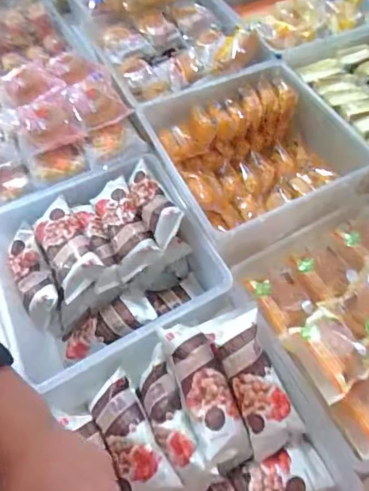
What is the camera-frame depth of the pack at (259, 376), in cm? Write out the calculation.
Edges: (227, 312), (281, 448)
Physical size parallel to the image plane ≈ 17.8 cm
Size in the image = √((281 − 227)² + (448 − 312)²) = 146 px
Focal length ≈ 420 px
Distance from the camera = focal length × physical size ÷ size in the image = 420 × 17.8 ÷ 146 = 51.2 cm
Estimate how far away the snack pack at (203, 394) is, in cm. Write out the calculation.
Edges: (180, 324), (230, 460)
Physical size parallel to the image plane ≈ 17.8 cm
Size in the image = √((230 − 180)² + (460 − 324)²) = 145 px
Distance from the camera = focal length × physical size ÷ size in the image = 420 × 17.8 ÷ 145 = 51.6 cm
